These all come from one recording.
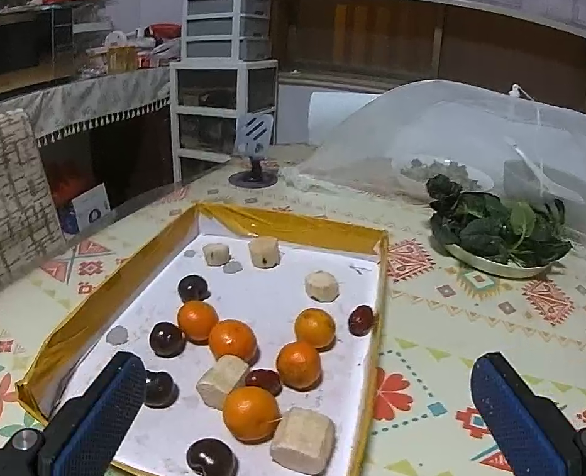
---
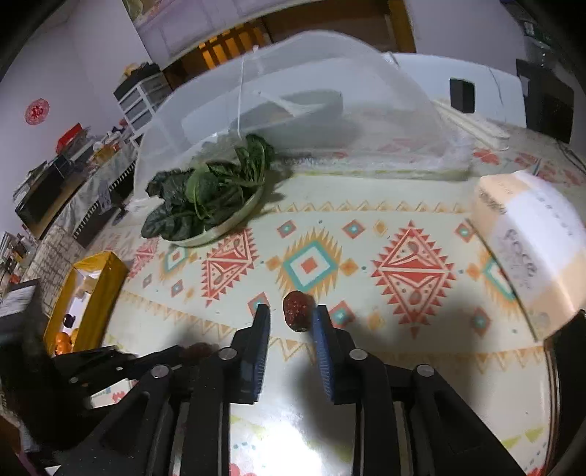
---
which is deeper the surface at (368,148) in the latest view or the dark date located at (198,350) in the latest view the surface at (368,148) in the latest view
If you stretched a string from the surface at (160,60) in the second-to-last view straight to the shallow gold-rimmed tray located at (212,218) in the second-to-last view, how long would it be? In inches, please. 54.6 inches
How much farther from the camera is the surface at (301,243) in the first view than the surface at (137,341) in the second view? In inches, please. 9.2 inches
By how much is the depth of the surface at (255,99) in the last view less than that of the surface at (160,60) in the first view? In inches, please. 46.3 inches
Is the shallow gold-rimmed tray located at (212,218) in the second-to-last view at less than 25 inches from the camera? yes
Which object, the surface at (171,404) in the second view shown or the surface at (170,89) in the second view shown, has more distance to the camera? the surface at (170,89) in the second view shown
